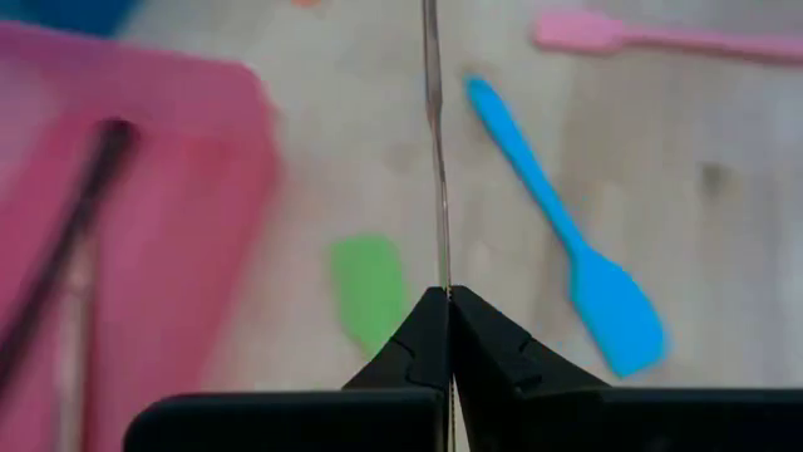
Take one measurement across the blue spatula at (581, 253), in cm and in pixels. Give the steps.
Real size ≈ 21.0 cm
Opposite edges: (478, 78), (648, 366)
Size in pixels = √((648 − 478)² + (366 − 78)²) = 334 px
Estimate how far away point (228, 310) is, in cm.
23.3
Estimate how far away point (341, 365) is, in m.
0.222
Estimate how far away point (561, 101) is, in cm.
28.3
